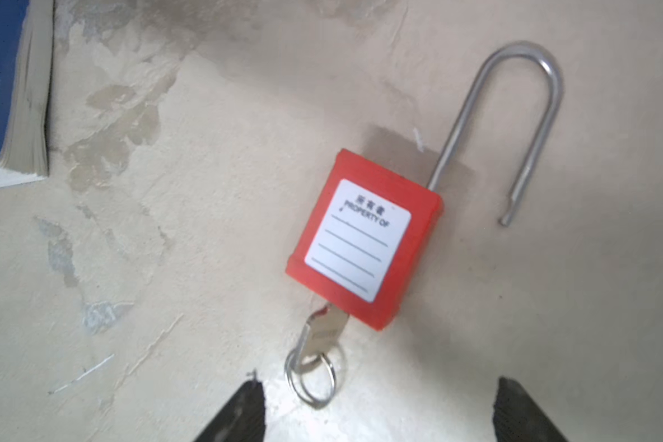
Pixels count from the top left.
**Lateral offset direction of the shackle located at (526, 50) relative to the TCP: left or right?
a) left b) right**
b)

**What is the lateral distance, with direction, from the gripper tips to the small red plastic padlock located at (354, 258), in centimeters?**
Left by 0.7 cm

**How far forward is the small red plastic padlock located at (354, 258), measured from the fingertips along where the gripper points?
a) 6.4 cm b) 4.0 cm**
b)

**The shackle located at (526, 50) is how far from the camera?
a) 23.8 cm b) 4.5 cm c) 13.7 cm d) 7.9 cm**
c)

